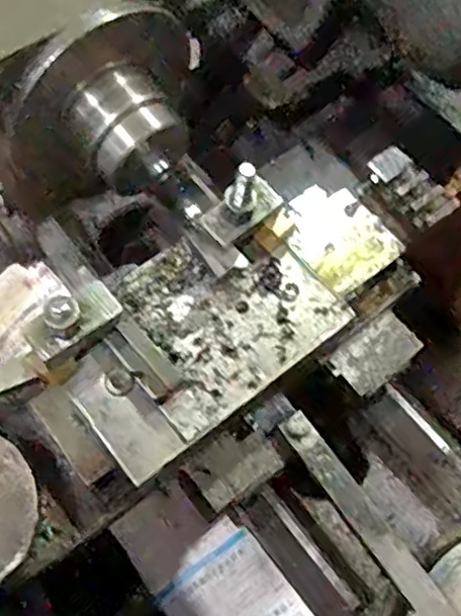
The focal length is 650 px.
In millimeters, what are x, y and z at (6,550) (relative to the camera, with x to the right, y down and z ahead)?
(-130, 141, 371)

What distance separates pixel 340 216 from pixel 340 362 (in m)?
0.112

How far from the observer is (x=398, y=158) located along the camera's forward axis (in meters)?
0.510

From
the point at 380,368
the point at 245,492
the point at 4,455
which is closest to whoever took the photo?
the point at 4,455

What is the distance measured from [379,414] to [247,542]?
143 millimetres

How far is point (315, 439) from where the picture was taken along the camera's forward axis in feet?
1.446

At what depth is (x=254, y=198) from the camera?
15.48 inches

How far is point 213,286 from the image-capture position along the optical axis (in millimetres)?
427

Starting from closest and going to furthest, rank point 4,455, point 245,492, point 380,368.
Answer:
point 4,455
point 245,492
point 380,368

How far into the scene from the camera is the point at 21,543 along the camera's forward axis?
1.224 feet

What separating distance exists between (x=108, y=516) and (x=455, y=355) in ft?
1.160

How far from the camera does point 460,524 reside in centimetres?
47.2

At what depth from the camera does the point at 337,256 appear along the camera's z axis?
49.0 centimetres

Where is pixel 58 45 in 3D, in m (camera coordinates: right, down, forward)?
(-0.104, -0.159, 0.379)

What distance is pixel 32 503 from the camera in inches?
15.07

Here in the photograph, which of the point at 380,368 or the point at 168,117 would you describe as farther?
the point at 380,368

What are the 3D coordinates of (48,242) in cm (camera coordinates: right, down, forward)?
(-15.0, -5.4, 51.9)

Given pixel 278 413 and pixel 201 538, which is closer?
pixel 278 413

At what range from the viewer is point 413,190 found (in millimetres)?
505

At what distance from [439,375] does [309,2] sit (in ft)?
1.156

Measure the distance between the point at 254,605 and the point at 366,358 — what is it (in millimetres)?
206

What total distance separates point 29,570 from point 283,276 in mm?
247
